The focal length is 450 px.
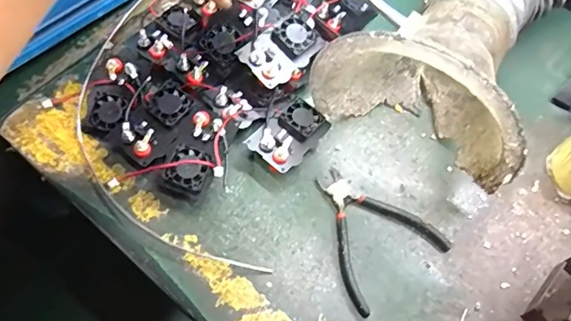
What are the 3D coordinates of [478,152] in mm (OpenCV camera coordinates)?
(201, -8, 464)

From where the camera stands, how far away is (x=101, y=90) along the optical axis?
49.7cm

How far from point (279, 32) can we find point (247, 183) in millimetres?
168

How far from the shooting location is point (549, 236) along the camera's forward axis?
1.548 ft

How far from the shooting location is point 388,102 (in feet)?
1.73

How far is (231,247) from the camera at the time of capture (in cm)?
45.4

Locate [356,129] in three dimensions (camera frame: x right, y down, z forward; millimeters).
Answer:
(81, -36, 516)

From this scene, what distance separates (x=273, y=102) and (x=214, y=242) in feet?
0.55

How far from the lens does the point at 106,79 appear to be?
0.50 metres

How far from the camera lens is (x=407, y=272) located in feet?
1.48

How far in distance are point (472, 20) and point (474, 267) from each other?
24.9 centimetres

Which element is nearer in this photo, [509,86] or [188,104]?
[188,104]

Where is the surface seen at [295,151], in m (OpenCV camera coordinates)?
(0.011, -0.010, 0.487)

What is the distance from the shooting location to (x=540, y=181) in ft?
1.64

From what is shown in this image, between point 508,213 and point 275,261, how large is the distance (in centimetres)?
25.7

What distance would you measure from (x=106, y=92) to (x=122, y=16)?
120mm

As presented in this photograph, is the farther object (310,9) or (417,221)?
(310,9)

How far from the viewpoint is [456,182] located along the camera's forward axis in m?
0.49

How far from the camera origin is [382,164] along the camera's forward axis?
499mm

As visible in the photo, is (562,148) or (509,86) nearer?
(562,148)

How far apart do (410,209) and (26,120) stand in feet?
1.39
